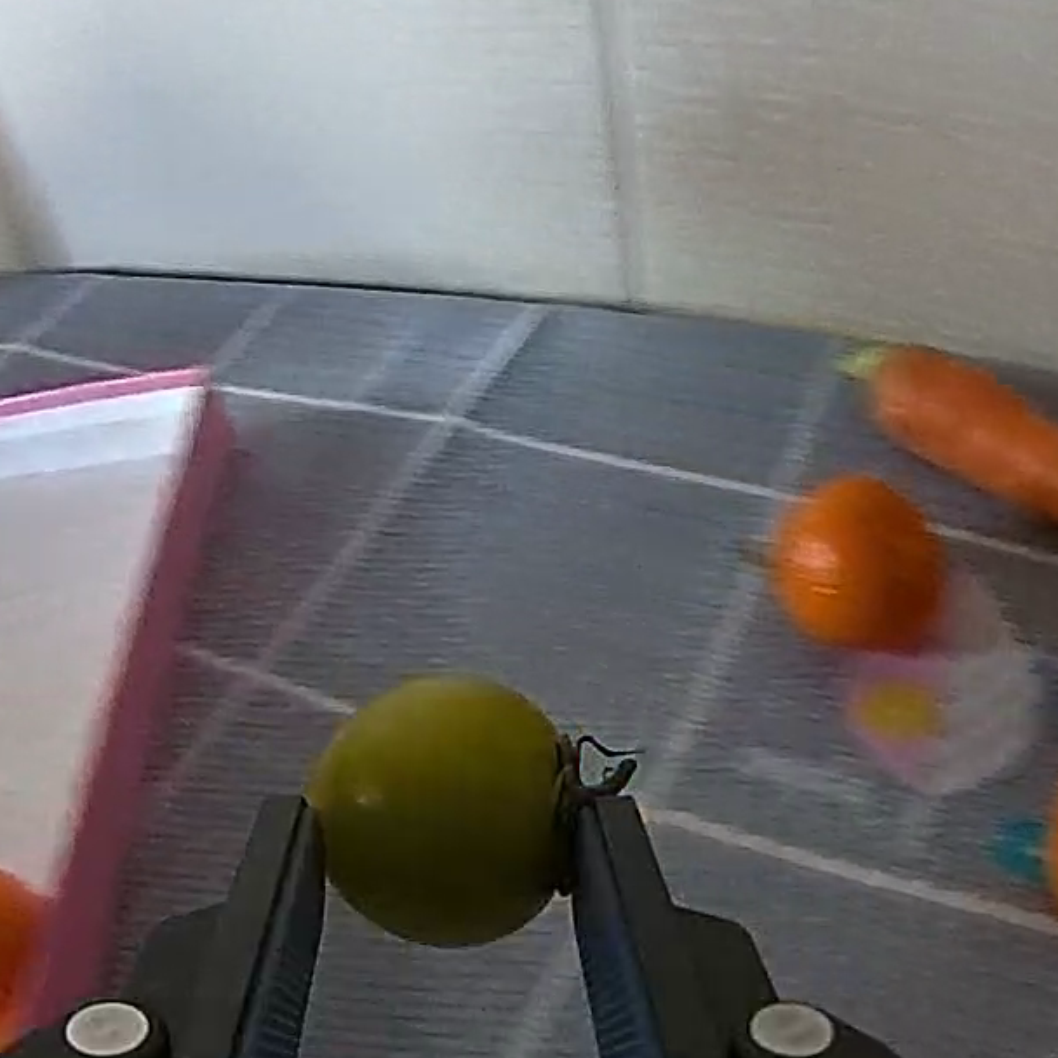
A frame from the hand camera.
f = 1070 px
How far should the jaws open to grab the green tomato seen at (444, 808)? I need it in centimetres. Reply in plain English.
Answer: Edge to edge, the green tomato seen at (444, 808) spans 2.8 centimeters.
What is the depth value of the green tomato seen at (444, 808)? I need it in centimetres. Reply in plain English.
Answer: Looking through the camera, the green tomato seen at (444, 808) is about 11.1 centimeters away.
